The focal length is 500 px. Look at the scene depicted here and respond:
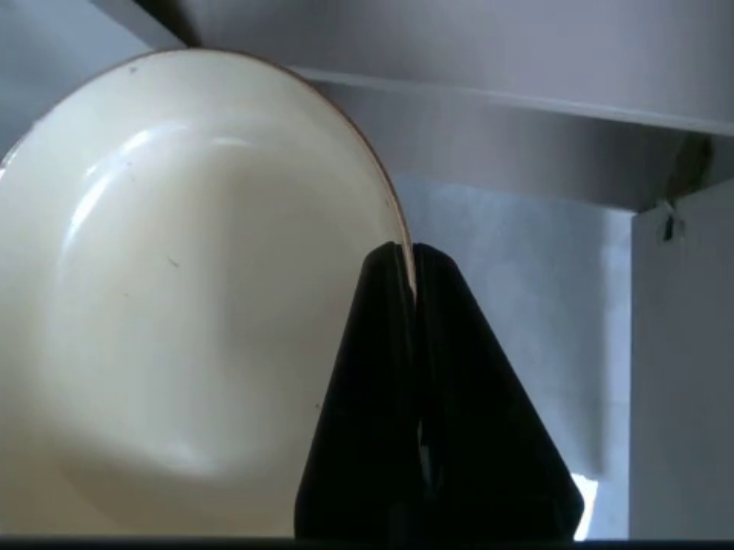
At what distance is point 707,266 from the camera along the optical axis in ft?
1.325

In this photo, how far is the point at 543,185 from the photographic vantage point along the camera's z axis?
1.916 feet

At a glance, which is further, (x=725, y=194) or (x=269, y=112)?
(x=725, y=194)

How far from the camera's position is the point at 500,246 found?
705mm

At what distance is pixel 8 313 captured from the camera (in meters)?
0.164

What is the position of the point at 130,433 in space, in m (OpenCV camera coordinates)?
(-0.078, 0.052, 0.167)

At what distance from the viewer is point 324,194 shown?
15.8 cm

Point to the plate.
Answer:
(175, 291)

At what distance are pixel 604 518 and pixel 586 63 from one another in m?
0.638

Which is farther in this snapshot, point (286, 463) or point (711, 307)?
point (711, 307)

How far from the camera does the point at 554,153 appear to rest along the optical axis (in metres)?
0.578

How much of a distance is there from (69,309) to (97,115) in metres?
0.066

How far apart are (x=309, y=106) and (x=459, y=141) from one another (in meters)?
0.487

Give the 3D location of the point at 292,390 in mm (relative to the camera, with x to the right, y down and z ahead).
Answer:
(-24, 38, 164)

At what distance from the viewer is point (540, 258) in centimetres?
69.5

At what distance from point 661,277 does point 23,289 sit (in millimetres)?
525

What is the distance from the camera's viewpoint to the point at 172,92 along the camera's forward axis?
15.7cm

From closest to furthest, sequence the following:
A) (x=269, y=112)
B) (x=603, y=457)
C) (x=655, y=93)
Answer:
(x=269, y=112) < (x=655, y=93) < (x=603, y=457)
